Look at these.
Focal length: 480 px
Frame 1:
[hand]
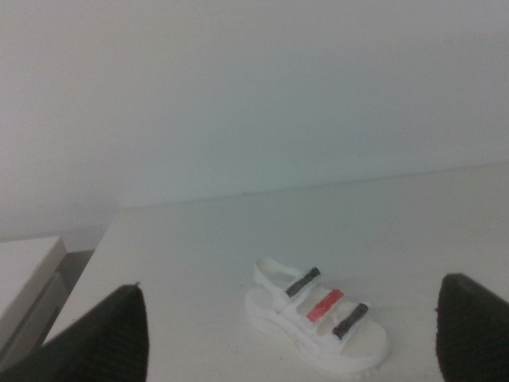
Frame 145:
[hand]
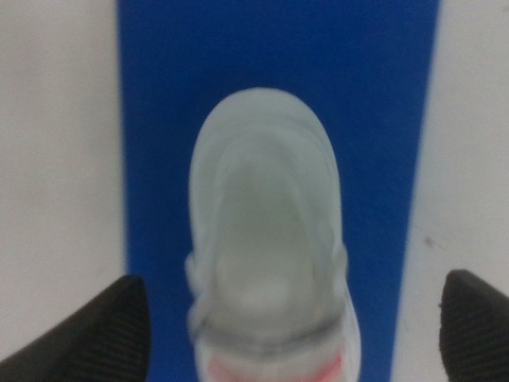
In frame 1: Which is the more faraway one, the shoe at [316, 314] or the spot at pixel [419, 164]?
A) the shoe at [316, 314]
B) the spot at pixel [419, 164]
B
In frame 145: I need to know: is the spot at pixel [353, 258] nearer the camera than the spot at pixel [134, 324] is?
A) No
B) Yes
A
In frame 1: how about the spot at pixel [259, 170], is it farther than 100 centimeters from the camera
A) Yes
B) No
B
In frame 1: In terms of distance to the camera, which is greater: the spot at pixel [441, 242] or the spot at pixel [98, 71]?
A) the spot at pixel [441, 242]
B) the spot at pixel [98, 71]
B
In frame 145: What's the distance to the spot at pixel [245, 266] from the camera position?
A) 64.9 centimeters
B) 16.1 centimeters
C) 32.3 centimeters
B
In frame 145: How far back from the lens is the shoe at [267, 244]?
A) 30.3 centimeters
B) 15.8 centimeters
B
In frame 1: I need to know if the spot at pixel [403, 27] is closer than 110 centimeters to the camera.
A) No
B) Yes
B
